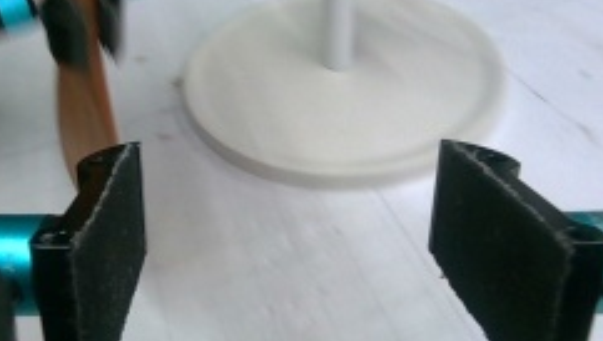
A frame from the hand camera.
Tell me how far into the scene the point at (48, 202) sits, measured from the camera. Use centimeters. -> Approximately 30.4 centimeters
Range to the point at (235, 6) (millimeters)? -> Approximately 453 millimeters
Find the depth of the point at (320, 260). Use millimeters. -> Approximately 272 millimeters
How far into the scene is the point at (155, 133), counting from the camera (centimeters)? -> Approximately 34.3 centimeters
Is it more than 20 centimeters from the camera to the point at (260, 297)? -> Yes
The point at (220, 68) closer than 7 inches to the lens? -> No
